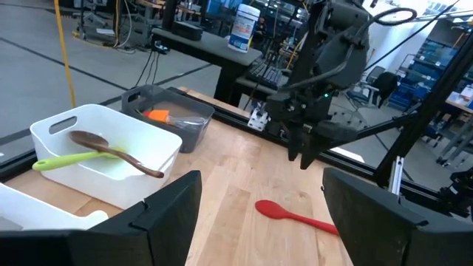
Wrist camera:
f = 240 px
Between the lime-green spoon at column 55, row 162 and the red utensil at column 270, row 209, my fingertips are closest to the lime-green spoon.
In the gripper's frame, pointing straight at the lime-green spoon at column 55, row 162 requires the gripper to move down.
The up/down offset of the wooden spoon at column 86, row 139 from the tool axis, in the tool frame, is 3.6 inches down.
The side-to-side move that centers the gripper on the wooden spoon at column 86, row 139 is 10.9 inches to the left.
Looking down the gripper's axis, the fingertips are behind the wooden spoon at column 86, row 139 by 11.4 inches.
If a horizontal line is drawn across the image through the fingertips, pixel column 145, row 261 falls below it.
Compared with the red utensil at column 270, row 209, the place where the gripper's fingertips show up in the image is higher.
